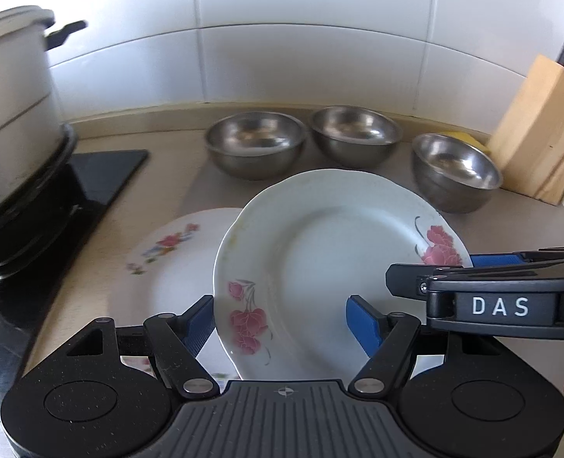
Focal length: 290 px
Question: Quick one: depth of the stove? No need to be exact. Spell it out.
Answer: two hundred eighty-two millimetres

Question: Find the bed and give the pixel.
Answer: not in the image

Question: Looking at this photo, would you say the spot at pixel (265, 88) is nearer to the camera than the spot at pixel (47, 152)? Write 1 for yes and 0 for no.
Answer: 0

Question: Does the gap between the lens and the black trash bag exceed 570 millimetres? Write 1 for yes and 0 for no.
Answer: not in this picture

